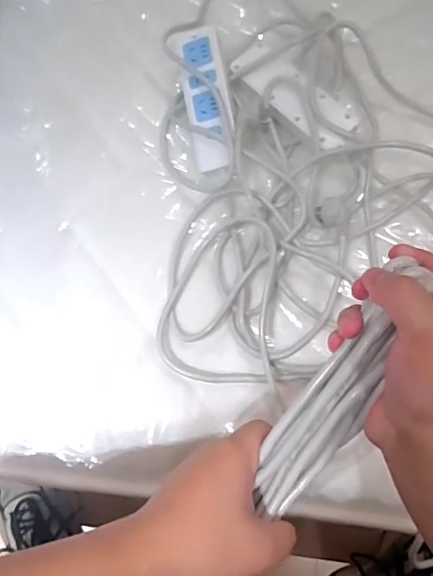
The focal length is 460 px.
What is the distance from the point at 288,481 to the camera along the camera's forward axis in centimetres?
30.6

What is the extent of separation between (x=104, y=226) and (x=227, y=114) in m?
0.196

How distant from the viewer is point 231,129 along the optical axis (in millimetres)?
529

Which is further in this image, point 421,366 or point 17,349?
point 17,349

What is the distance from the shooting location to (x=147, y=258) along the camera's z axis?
0.546 m

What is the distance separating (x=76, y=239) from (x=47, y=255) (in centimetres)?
3.9

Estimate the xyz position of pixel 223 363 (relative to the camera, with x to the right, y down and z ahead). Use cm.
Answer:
(0.8, 8.5, 51.7)

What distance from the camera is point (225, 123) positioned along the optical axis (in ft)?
1.737

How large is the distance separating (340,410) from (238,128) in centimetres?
36.1

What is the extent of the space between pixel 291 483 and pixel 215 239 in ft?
0.994

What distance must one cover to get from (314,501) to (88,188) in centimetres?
44.7

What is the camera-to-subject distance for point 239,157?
1.694ft

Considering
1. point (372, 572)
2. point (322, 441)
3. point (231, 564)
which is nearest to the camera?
point (231, 564)

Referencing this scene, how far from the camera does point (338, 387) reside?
28.7 centimetres

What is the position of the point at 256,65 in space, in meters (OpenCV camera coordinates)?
(0.049, -0.275, 0.566)

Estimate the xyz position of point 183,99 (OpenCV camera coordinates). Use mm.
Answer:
(-41, -230, 559)

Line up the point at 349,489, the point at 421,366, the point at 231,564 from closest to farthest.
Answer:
the point at 421,366 → the point at 231,564 → the point at 349,489

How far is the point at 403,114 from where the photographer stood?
580 mm

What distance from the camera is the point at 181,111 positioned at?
0.564 m

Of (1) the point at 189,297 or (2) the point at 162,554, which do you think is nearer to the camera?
(2) the point at 162,554

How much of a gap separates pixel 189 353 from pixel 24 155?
0.314 metres

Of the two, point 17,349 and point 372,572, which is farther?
point 372,572

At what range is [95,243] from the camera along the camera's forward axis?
0.548 m
